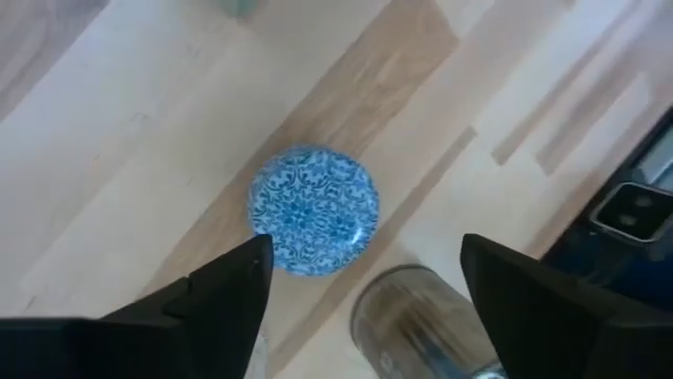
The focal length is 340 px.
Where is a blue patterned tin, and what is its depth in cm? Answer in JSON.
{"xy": [313, 212], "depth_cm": 16.4}
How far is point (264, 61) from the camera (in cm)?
17.5
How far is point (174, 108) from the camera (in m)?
0.166
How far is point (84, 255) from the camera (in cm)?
16.9
